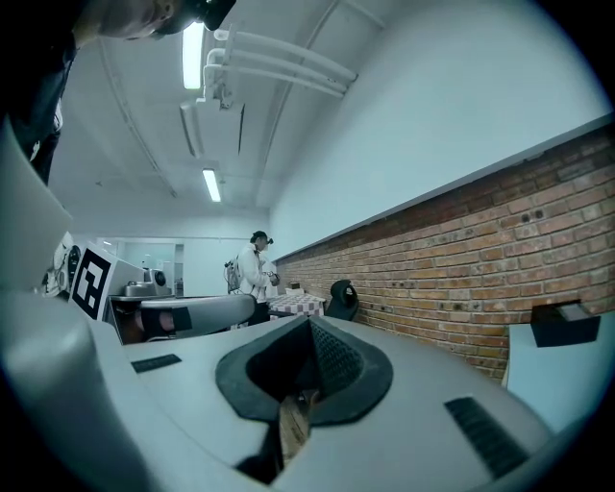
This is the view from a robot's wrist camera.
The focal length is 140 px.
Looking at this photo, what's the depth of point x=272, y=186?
~126.7 inches

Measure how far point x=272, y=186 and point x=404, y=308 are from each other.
~132.1 inches

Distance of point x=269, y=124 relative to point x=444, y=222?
~93.6 inches

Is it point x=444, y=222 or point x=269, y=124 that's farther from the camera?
point x=269, y=124

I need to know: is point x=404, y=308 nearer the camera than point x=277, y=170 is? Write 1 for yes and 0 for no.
1

